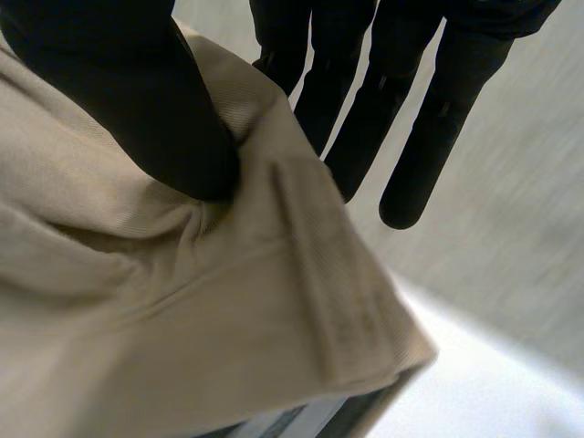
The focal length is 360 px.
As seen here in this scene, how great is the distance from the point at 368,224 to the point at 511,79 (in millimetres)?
258

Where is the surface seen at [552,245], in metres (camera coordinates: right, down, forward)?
(0.335, 0.038, 0.452)

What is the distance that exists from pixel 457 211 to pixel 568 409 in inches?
9.91

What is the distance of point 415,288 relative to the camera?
0.522 m

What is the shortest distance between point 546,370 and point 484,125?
33.3cm

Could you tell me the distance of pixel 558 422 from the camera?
0.360 meters

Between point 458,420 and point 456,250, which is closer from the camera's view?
point 458,420

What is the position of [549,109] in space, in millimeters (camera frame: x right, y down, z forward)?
(316, -130, 431)

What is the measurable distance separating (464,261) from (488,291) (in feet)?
0.170

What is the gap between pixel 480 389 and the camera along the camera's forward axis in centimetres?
35.6

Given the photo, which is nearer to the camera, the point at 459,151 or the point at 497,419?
the point at 497,419

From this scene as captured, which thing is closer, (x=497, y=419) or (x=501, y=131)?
(x=497, y=419)

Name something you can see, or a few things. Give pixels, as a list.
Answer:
- cloth (182, 310)

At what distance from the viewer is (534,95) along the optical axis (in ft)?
1.425

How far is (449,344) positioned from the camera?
42.2 cm

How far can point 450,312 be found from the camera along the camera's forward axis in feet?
1.672

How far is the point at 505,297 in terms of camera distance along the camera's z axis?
48.1 centimetres

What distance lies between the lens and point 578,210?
0.437 meters
